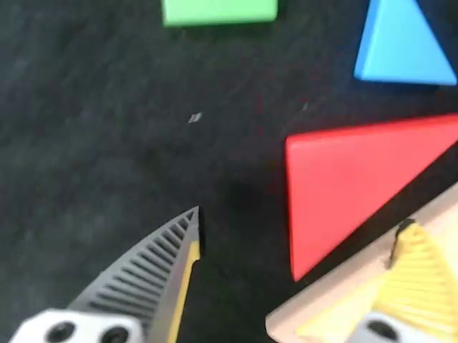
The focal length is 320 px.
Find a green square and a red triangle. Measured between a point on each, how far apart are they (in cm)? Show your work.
Green square: pixel (179, 12), depth: about 10.5 cm
Red triangle: pixel (346, 171), depth: about 12.8 cm
Difference across the image: about 8.1 cm
Depth difference = 12.8 - 10.5 = 2.3 cm
Straight-line distance = sqrt(difference across the image^2 + depth difference^2) = sqrt(8.1^2 + 2.3^2) = 8.4 cm
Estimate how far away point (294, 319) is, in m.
0.158
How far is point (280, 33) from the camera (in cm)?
11.7
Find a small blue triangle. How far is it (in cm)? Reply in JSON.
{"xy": [399, 49], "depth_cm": 11.1}
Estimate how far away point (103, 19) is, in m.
0.114
